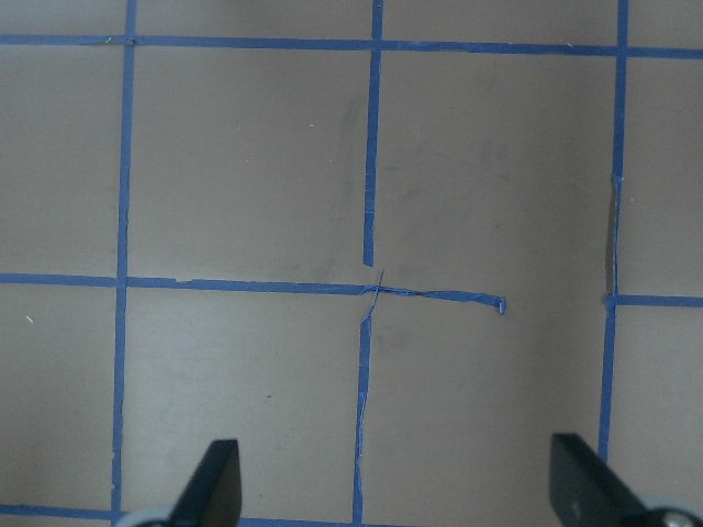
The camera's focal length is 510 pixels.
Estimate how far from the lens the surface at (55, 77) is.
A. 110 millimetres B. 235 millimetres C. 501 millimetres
C.

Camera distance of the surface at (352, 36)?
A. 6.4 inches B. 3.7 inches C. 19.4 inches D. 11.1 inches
C.

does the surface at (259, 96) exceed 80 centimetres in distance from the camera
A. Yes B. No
B.

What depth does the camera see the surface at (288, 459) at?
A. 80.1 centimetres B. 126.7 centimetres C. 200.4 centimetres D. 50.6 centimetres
D.

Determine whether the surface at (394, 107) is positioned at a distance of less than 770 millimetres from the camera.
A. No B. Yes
B.

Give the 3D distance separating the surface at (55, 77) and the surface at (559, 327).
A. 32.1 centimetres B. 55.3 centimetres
B.

